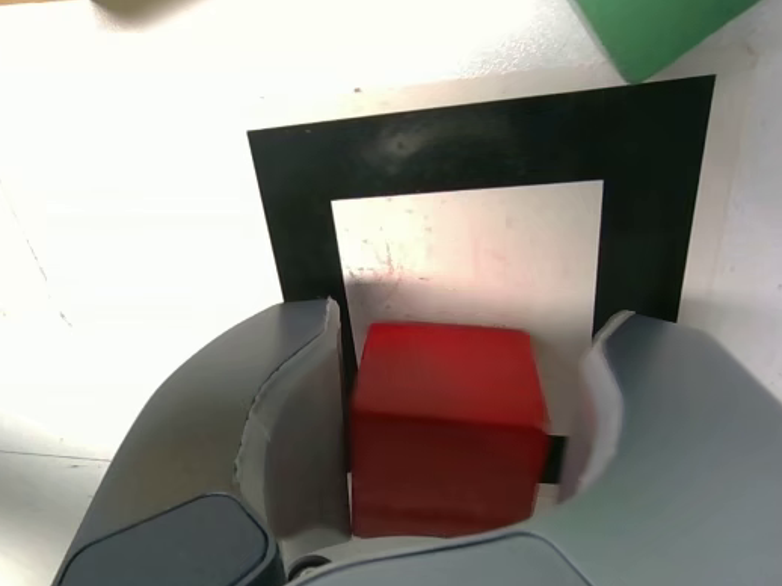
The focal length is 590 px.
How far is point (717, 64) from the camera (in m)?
0.109
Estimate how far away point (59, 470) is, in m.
0.234
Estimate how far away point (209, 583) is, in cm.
6.5
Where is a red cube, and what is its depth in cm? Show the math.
Pixel: (449, 416)
Endpoints: (350, 430), (544, 427)
Apparent size = √((544 − 350)² + (430 − 427)²) = 194 px
Actual size ≈ 3.8 cm
Distance = focal length × actual size / apparent size = 590 × 3.8 / 194 = 11.6 cm
